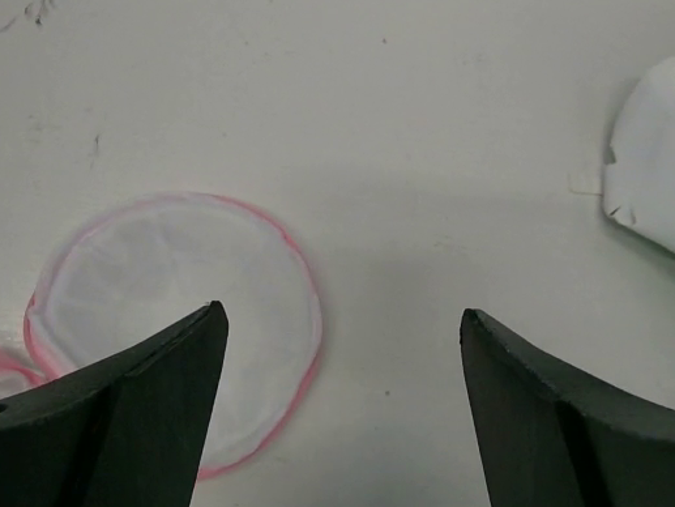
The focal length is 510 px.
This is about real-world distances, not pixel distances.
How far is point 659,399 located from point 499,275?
15.4cm

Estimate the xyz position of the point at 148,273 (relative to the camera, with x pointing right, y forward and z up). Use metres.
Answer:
(-0.117, 0.322, -0.013)

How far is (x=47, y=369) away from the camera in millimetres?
279

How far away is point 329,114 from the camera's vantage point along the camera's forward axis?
1.242 feet

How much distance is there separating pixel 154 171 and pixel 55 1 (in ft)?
0.472

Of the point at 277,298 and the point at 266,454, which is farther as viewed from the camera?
the point at 277,298

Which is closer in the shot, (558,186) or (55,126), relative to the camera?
(55,126)

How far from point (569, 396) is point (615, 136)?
386mm

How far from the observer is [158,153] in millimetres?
345

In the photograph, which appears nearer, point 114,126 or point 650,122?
point 114,126

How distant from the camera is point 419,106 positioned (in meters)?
0.396

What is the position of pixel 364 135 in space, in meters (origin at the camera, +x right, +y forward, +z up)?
(0.021, 0.379, 0.088)

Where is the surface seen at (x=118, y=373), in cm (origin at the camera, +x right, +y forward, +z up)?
(-4.0, 9.5, -2.2)

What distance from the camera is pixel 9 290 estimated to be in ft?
0.998

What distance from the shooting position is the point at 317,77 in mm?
385

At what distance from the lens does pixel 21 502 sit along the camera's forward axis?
0.210ft

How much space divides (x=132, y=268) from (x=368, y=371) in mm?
162

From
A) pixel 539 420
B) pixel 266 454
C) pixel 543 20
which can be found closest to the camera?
pixel 539 420

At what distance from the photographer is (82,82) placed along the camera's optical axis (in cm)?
34.8

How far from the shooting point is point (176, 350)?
113 millimetres

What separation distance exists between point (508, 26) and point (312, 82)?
18.9 centimetres

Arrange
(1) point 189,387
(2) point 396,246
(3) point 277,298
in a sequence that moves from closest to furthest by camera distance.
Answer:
(1) point 189,387
(3) point 277,298
(2) point 396,246

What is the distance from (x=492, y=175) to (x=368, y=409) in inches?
7.88
